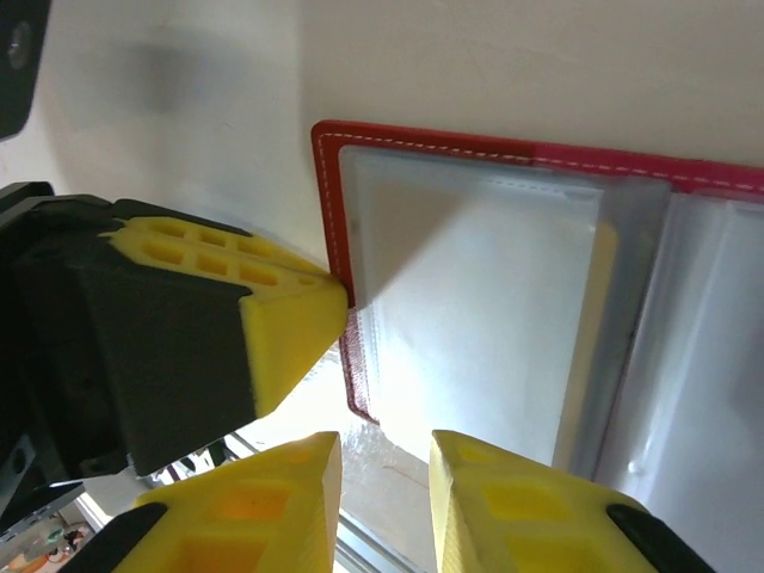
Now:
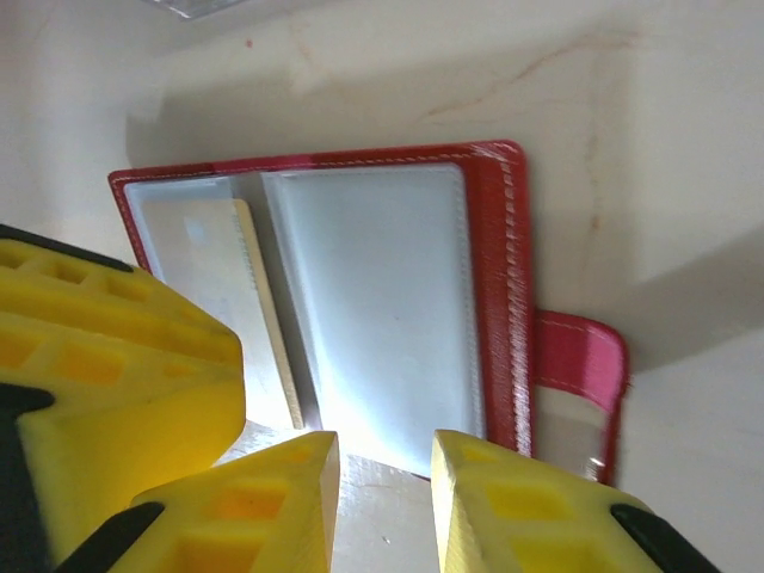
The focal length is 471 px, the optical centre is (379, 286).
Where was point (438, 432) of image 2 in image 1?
on the gripper
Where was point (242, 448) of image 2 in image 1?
[402, 474]
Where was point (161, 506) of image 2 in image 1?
on the gripper
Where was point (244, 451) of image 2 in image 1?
[403, 478]
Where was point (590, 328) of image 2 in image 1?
out of view
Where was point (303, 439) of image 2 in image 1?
on the gripper
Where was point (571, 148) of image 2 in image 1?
out of view
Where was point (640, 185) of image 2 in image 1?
out of view
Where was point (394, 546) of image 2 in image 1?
out of view
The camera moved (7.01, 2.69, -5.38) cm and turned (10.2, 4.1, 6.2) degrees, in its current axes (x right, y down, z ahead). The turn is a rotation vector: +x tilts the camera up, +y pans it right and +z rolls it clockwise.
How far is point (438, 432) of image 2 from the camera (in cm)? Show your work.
Same point in image 1: it moves with the camera, so can't triangulate
Depth ≈ 9.0 cm
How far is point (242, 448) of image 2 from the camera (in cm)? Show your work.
Same point in image 1: (402, 474)
Lens distortion: small
Corrected for the turn = (402, 474) rotated by (-10.2, -4.1, -6.2) degrees = (396, 577)
Shift in x = 396 - 242 = 154 px
Pixels from centre = 396 - 379 = 17 px
Depth = (focal length · move right - pixels from centre · move ahead) / shift = (471 · 7.01 - 17 · (-5.38)) / 154 = (3301.71 - (-91.46)) / 154 = 3393.17 / 154 = 22.0 cm
